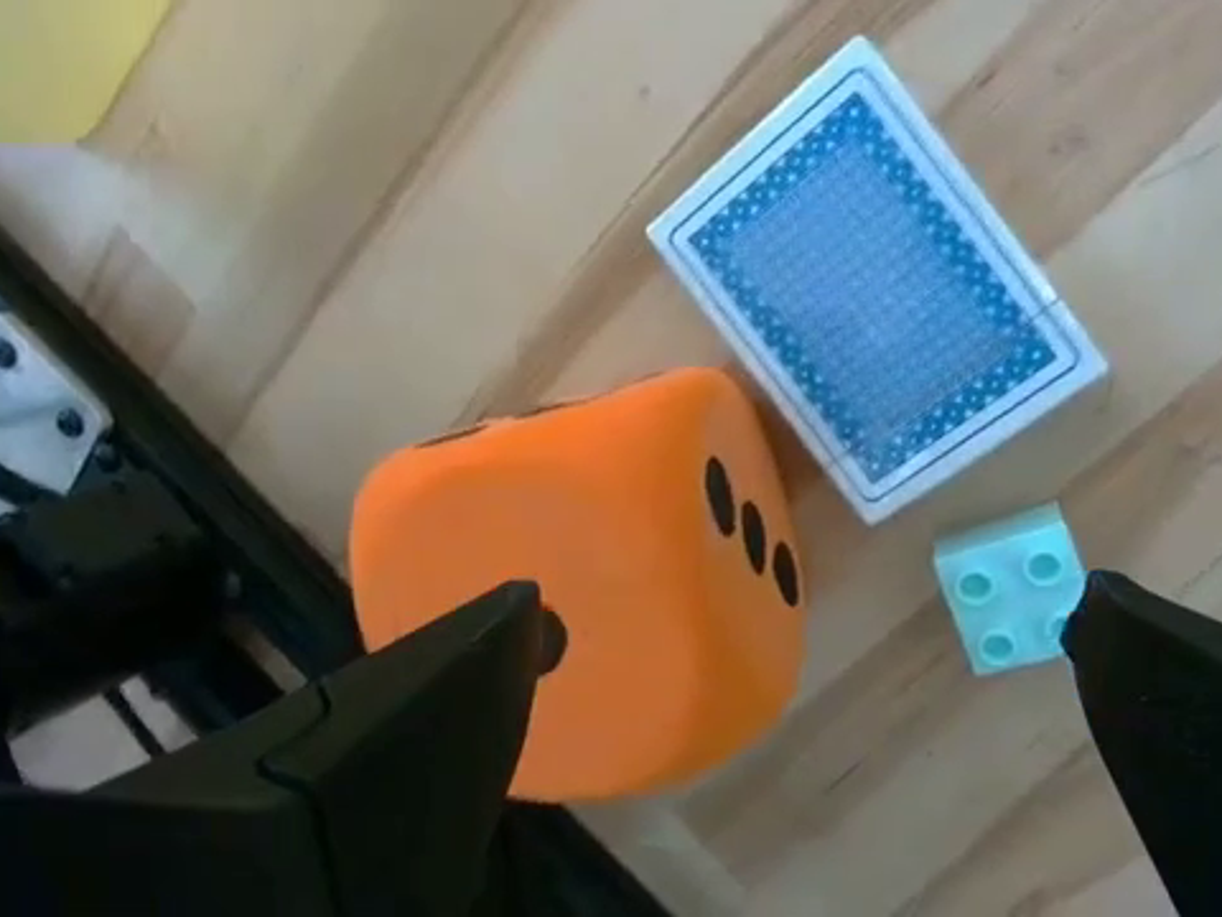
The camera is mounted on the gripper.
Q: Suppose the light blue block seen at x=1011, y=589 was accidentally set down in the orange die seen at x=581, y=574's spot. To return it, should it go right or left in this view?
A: right
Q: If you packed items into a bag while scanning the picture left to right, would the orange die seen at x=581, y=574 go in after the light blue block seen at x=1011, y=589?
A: no
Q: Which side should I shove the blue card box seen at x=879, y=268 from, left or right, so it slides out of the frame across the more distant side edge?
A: right
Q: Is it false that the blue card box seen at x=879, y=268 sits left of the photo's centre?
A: yes
